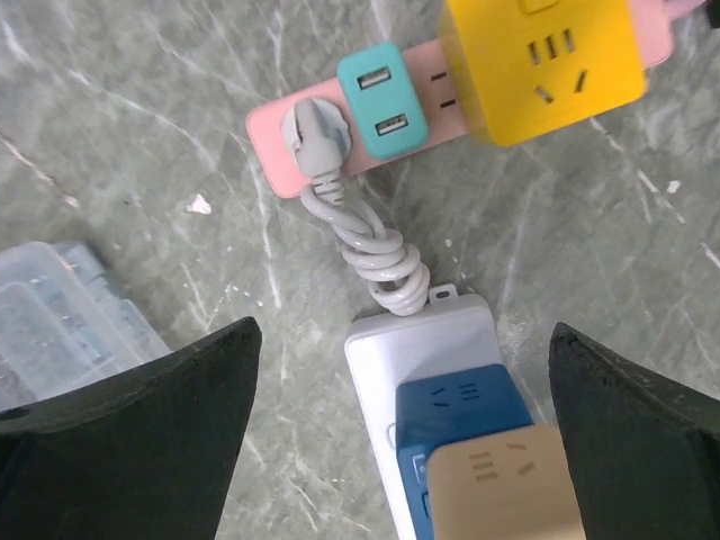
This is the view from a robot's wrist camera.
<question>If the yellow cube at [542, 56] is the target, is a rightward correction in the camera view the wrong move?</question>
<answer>no</answer>
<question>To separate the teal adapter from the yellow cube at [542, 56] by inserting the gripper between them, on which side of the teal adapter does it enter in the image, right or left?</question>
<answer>right</answer>
